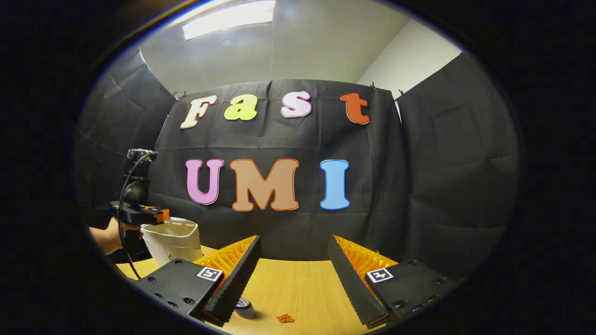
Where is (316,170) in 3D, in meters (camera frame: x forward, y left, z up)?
(0.776, -0.110, 0.067)

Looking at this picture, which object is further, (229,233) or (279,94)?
(279,94)

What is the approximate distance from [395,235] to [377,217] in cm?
19.6

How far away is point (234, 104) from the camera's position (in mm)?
875

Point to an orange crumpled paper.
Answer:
(284, 318)

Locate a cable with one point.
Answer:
[121, 204]

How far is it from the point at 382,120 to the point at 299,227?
89.6 cm

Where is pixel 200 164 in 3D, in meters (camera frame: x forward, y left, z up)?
(0.796, 0.569, 0.121)

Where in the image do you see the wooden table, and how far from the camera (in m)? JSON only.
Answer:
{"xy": [298, 284], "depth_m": 0.512}

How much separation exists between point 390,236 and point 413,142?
2.234ft

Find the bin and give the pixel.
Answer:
(170, 242)

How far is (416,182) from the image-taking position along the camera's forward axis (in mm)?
699

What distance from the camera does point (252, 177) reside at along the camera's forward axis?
77.7cm

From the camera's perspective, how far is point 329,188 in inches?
30.05

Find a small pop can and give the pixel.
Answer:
[245,307]

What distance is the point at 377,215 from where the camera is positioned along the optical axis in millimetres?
737

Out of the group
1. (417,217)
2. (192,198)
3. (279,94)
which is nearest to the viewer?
(417,217)

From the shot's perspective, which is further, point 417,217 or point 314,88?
point 314,88

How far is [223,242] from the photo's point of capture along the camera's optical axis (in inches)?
30.27

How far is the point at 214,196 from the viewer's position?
780 mm

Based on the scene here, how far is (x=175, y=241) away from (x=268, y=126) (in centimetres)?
79.9

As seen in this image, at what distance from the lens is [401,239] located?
2.331 feet
